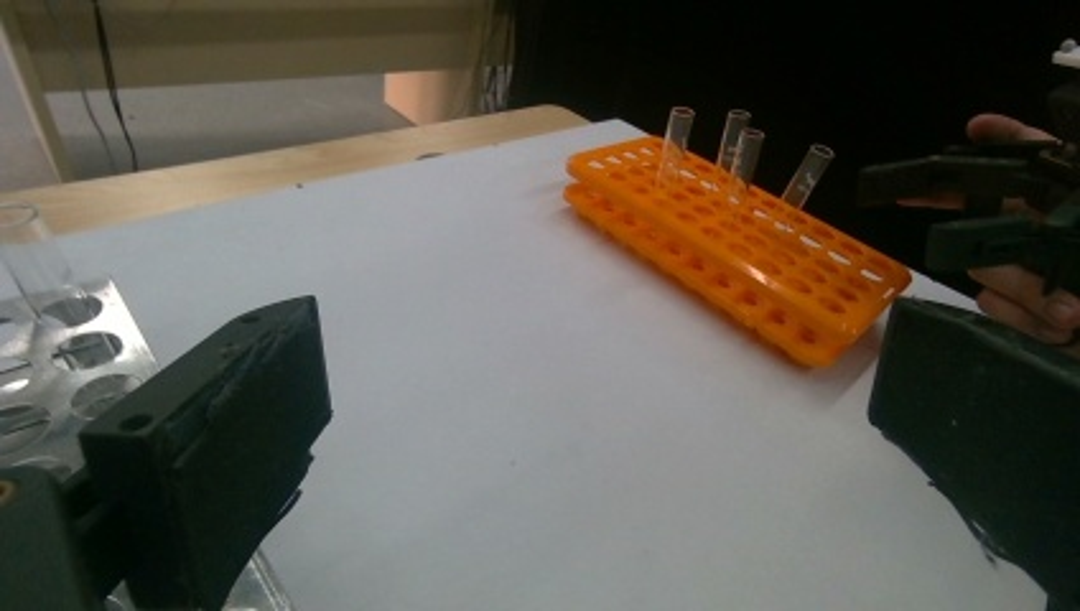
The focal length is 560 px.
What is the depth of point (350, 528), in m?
0.226
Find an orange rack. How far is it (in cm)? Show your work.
Pixel: (801, 283)
Edge pixels: (569, 163), (870, 324)
Size in the image = √((870 - 569)² + (324 - 163)²) = 341 px
Real size ≈ 23.8 cm
Distance = focal length × real size / size in the image = 560 × 23.8 / 341 = 39.1 cm
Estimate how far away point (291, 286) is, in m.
0.334
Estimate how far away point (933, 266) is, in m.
0.261
